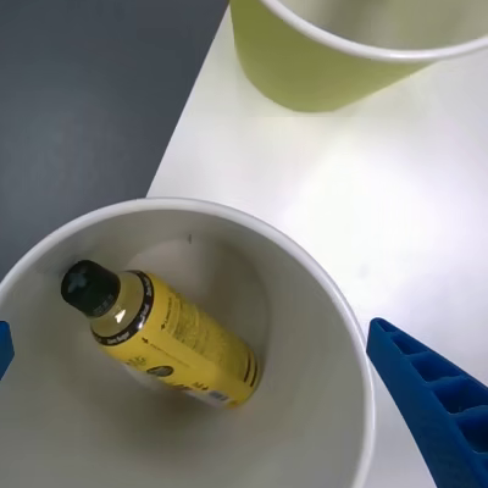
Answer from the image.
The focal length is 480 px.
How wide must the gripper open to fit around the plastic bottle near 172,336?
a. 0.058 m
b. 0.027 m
a

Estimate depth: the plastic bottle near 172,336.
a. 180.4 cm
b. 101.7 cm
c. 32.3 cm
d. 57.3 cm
c

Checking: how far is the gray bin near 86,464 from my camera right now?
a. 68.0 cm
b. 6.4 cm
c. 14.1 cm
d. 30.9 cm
d

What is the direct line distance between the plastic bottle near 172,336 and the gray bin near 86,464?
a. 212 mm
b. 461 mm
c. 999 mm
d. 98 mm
d

